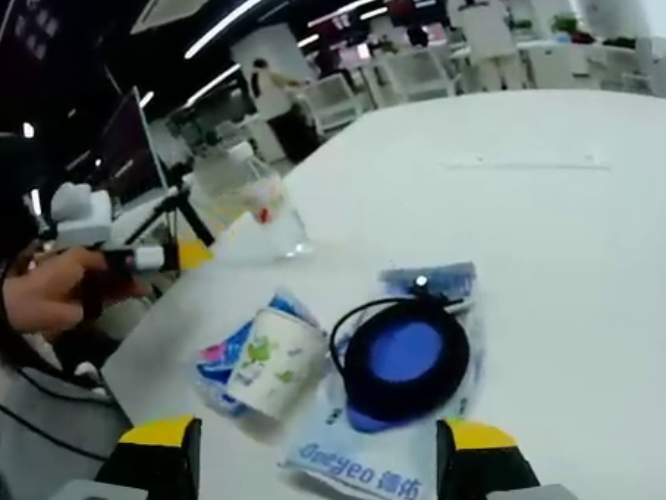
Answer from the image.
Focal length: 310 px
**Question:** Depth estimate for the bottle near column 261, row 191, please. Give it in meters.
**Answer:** 0.399 m, roughly.

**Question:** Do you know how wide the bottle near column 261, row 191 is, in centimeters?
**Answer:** Somewhere near 5.8 cm.

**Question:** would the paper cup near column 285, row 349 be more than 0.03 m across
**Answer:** yes

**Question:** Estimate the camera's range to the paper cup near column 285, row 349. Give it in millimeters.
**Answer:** Approximately 246 mm.

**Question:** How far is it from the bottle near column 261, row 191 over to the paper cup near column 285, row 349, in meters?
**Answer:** Close to 0.234 m.

